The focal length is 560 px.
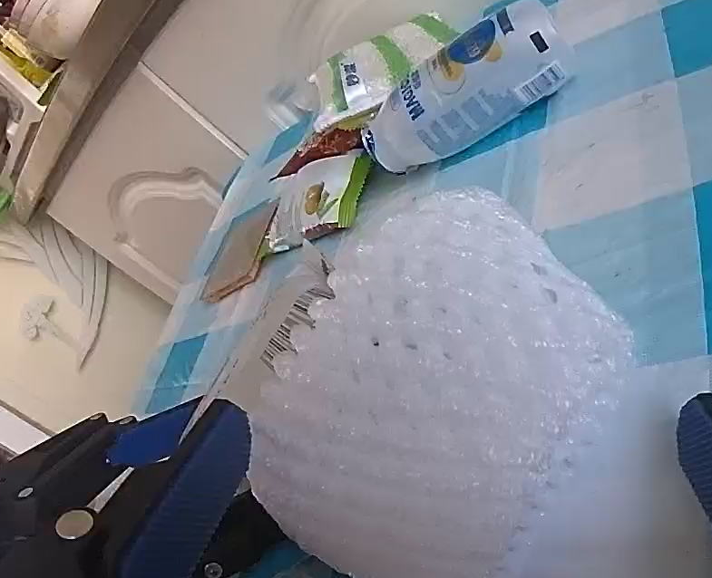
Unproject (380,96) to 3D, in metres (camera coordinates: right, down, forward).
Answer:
(0.010, -0.091, 0.254)

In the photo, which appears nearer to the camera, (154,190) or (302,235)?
(302,235)

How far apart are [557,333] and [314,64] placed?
356 millimetres

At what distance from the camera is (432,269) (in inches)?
4.88

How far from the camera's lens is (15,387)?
0.734 metres

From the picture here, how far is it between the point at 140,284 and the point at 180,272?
20.6 centimetres

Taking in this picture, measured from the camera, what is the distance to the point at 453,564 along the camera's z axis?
115 millimetres

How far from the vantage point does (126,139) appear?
553mm

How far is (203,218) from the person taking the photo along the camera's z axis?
0.633 meters

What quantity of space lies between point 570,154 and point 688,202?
5.8 cm

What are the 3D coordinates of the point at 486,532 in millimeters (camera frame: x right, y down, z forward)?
(27, 55, 115)

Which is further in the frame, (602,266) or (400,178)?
(400,178)

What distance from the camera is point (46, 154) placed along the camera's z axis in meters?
0.582

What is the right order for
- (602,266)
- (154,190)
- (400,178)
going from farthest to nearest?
(154,190)
(400,178)
(602,266)

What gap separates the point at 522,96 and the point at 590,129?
0.108ft

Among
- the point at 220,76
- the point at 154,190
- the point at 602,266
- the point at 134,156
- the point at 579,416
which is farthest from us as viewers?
the point at 154,190

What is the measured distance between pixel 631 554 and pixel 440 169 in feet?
0.608

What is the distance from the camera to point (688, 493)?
0.323 ft

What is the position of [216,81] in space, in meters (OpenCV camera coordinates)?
(-0.127, -0.175, 0.453)

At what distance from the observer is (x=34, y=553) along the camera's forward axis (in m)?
0.068

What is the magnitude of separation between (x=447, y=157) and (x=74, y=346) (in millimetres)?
776

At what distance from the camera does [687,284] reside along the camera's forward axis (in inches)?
4.92

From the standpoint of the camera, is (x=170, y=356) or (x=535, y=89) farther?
(x=170, y=356)
